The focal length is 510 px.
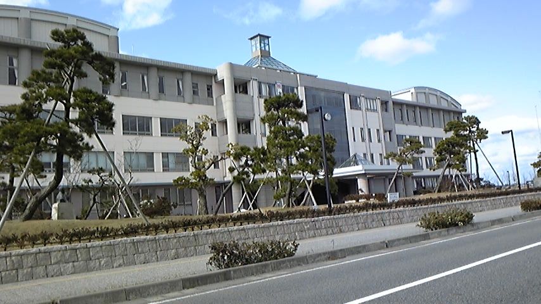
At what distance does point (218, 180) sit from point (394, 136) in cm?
2944

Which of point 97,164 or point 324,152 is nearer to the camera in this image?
point 324,152

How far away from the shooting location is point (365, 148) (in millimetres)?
62312

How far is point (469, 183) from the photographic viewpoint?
59125mm

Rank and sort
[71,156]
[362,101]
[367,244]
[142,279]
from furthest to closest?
[362,101], [71,156], [367,244], [142,279]

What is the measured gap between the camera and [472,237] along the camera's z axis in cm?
1566

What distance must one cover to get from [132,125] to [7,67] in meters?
10.5

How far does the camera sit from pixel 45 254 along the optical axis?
12188 millimetres

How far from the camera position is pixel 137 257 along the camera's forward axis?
45.7 feet

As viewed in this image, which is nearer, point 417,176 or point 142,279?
point 142,279

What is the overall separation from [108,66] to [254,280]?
1258 centimetres

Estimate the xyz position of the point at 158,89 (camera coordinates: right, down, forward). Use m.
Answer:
(-10.03, -5.60, 45.59)

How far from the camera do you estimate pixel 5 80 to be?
1446 inches

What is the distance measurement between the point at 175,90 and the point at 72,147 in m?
28.8

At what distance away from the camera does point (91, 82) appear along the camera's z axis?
4103 cm

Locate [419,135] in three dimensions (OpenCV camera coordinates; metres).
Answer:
(21.79, -2.37, 74.56)

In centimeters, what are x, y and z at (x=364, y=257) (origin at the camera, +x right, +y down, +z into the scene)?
(239, 268, 1291)

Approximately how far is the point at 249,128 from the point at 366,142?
1825cm

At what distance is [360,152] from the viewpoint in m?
61.3

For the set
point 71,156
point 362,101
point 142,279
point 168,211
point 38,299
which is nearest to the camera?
point 38,299

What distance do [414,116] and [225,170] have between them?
37653 mm

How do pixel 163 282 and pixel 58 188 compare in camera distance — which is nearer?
pixel 163 282

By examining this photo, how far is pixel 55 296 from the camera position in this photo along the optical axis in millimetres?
9125
